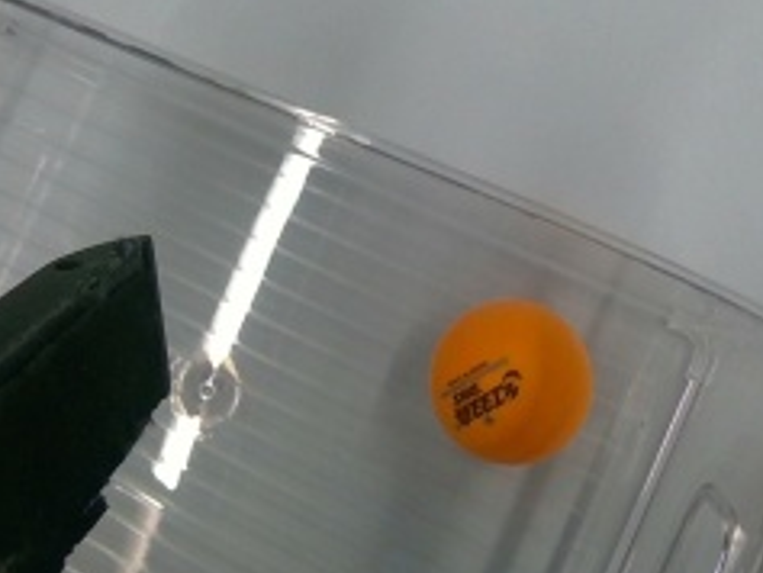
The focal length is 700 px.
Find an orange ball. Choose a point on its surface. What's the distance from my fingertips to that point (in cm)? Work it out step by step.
Where the fingertips would meet: pixel (503, 262), depth ~ 11.4 cm
Orange ball: pixel (513, 365), depth ~ 15.9 cm
Forward = object depth - fingertip depth = 15.9 - 11.4 = 4.5 cm
Right of the fingertips ~ 0.6 cm
Down from the fingertips ~ 2.6 cm
Total distance = sqrt(forward**2 + right**2 + down**2) = sqrt(4.5**2 + 0.6**2 + 2.6**2) = 5.2 cm
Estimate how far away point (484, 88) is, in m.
0.21
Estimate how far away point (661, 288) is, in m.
0.20
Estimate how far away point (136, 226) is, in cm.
22.0
